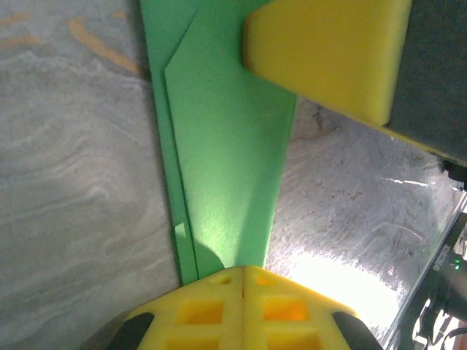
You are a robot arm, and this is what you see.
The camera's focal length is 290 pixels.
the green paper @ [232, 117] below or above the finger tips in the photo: Above.
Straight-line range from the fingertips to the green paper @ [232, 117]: 5cm.
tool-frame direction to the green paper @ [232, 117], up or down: Up.
